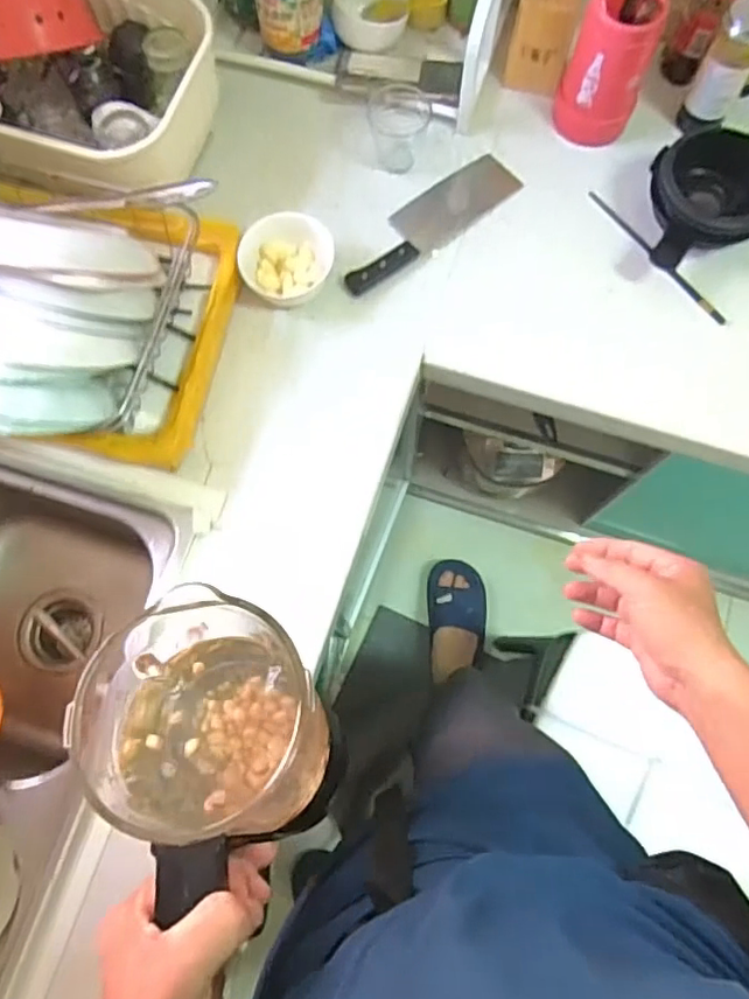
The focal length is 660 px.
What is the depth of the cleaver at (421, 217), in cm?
81.9
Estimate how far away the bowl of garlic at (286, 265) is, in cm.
78.5
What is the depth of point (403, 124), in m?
0.783
